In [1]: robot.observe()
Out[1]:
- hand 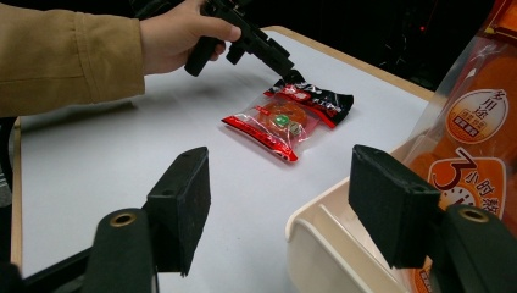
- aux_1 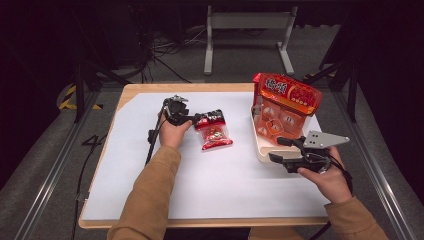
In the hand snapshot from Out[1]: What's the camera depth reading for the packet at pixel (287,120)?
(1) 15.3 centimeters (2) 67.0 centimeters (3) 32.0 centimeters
3

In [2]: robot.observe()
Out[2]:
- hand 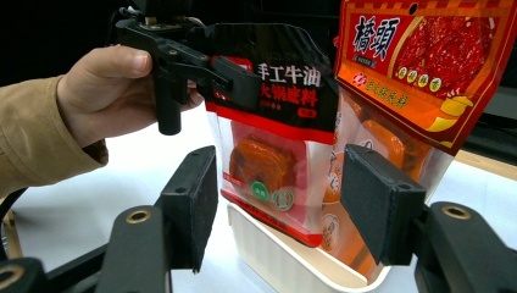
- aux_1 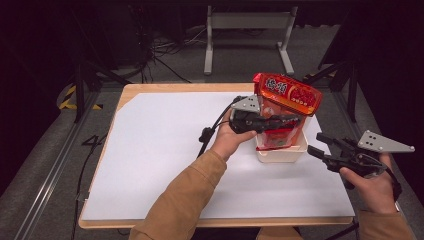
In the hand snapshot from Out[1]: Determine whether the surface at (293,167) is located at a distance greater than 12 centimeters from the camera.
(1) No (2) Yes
2

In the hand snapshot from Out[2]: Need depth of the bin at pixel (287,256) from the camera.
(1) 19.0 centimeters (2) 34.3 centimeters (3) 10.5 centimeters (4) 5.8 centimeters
1

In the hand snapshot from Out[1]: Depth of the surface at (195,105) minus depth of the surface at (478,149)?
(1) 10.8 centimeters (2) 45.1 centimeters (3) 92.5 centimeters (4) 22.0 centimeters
4

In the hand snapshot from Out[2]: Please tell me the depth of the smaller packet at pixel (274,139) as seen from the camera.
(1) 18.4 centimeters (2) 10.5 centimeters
1

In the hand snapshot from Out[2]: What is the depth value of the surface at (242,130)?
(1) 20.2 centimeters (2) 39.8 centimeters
1

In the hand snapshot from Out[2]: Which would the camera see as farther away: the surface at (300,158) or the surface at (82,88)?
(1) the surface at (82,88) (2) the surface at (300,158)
1

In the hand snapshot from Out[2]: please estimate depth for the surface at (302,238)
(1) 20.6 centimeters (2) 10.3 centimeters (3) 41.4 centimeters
1

